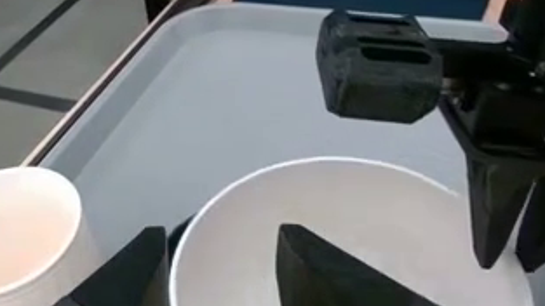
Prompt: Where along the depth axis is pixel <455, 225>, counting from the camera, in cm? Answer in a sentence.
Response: Pixel <455, 225> has a depth from the camera of 28.1 centimetres.

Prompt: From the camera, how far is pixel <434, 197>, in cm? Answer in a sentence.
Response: Pixel <434, 197> has a depth from the camera of 28.9 centimetres.

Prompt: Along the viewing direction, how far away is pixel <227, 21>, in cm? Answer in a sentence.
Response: The z-distance from the camera to pixel <227, 21> is 56.8 centimetres.

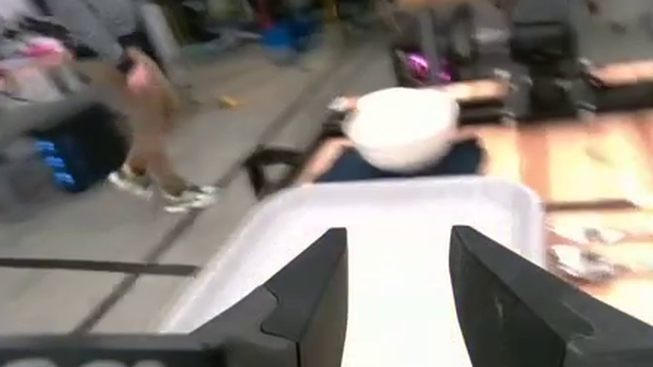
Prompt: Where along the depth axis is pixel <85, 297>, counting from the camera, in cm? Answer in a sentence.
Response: Pixel <85, 297> has a depth from the camera of 215.1 centimetres.

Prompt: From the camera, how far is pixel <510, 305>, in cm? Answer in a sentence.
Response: Pixel <510, 305> has a depth from the camera of 7.2 centimetres.

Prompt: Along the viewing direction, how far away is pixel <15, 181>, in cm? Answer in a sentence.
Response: The z-distance from the camera to pixel <15, 181> is 330.7 centimetres.

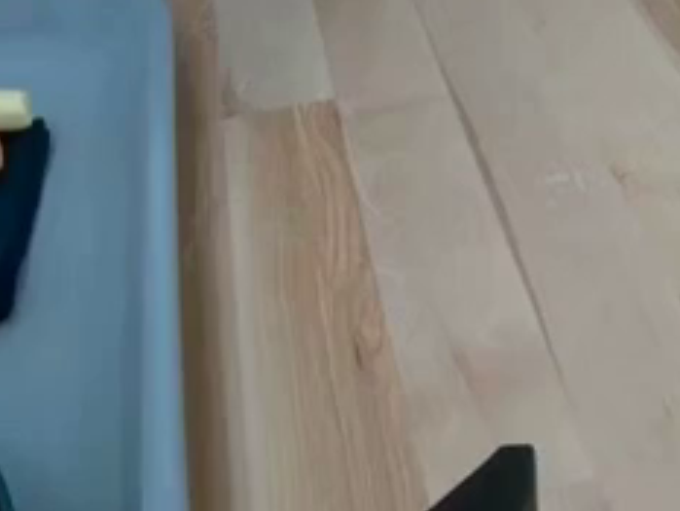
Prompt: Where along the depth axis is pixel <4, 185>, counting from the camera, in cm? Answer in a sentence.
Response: Pixel <4, 185> has a depth from the camera of 36.1 centimetres.

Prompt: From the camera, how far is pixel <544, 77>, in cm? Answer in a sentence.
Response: Pixel <544, 77> has a depth from the camera of 37.5 centimetres.

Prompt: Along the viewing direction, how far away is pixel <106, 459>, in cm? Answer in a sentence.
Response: The z-distance from the camera to pixel <106, 459> is 26.8 centimetres.

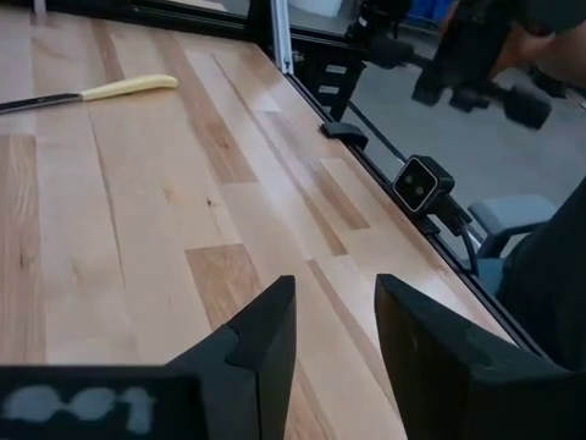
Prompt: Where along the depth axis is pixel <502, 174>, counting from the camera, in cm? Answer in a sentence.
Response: Pixel <502, 174> has a depth from the camera of 281.6 centimetres.

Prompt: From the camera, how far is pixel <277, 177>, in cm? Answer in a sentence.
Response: Pixel <277, 177> has a depth from the camera of 39.4 centimetres.

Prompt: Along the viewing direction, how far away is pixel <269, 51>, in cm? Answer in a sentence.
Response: The z-distance from the camera to pixel <269, 51> is 65.9 centimetres.

